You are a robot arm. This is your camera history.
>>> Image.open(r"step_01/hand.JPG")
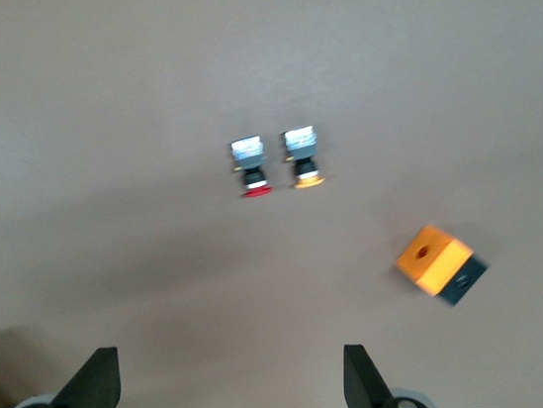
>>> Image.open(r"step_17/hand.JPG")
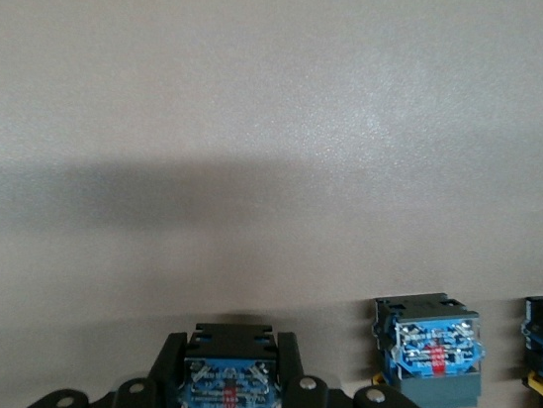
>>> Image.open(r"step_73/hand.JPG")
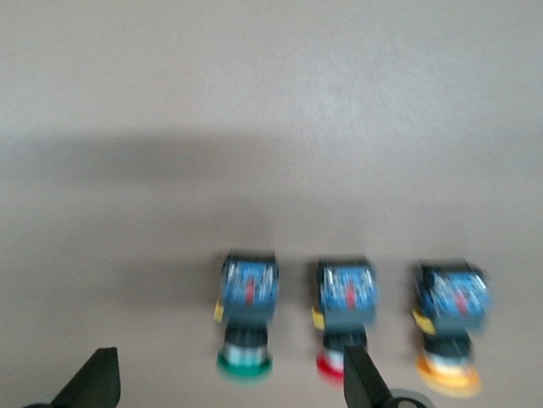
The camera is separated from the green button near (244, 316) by 235 millimetres.
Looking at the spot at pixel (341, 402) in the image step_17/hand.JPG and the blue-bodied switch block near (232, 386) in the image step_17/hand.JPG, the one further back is the blue-bodied switch block near (232, 386) in the image step_17/hand.JPG.
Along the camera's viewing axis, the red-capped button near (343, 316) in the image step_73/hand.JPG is 236 millimetres out.
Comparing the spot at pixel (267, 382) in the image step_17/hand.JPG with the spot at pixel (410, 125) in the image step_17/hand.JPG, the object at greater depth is the spot at pixel (410, 125) in the image step_17/hand.JPG.
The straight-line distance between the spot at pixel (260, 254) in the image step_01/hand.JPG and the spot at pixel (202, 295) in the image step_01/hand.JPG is 104 millimetres.
